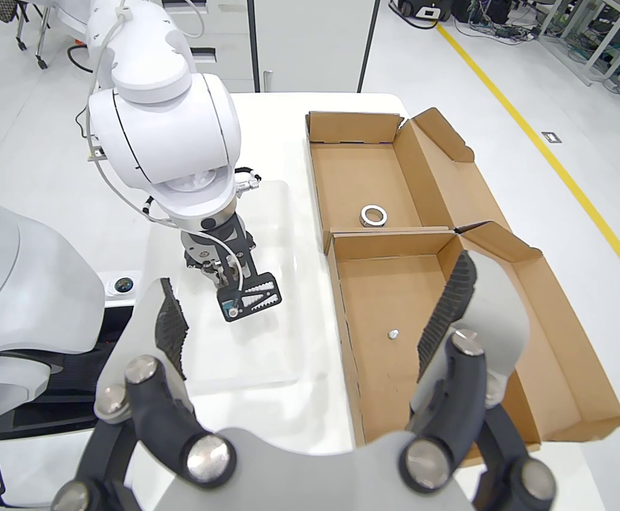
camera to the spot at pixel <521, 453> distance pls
The camera is separated from the spot at pixel <521, 453> by 0.065 meters.
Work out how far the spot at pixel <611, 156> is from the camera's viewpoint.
The camera's distance to the spot at pixel <611, 156> comes out to 1.948 meters.
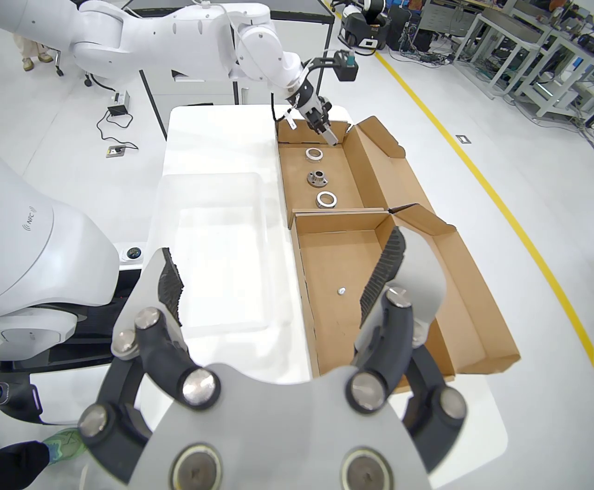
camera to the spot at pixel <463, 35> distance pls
The camera is separated from the spot at pixel <463, 35> by 2.983 meters.
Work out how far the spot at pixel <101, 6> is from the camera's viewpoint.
The camera's distance to the spot at pixel <101, 6> comes out to 0.305 meters.
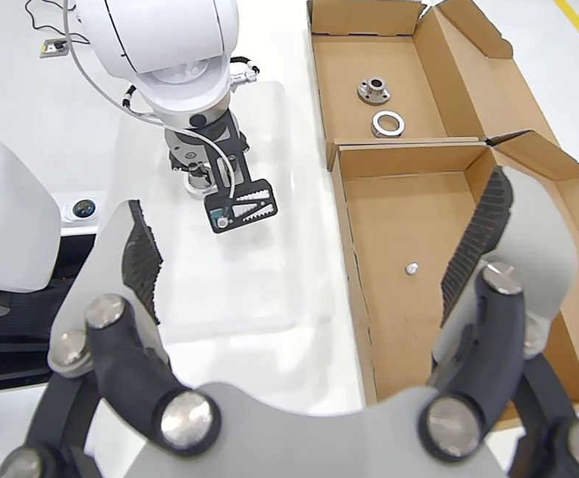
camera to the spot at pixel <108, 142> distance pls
The camera is separated from the spot at pixel <108, 142> by 1.381 meters.
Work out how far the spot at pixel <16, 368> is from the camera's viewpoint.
The camera's distance to the spot at pixel <16, 368> comes out to 0.716 meters.
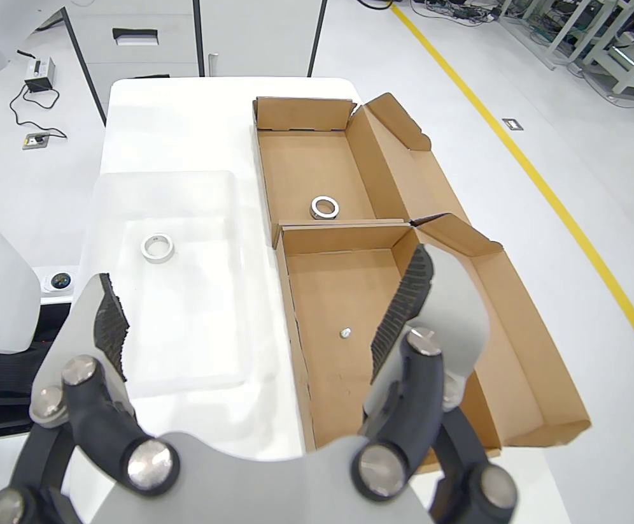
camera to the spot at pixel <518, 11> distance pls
The camera is separated from the spot at pixel <518, 11> by 3.518 meters.
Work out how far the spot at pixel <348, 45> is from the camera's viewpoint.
The camera's distance to the spot at pixel <348, 45> comes out to 2.486 meters.
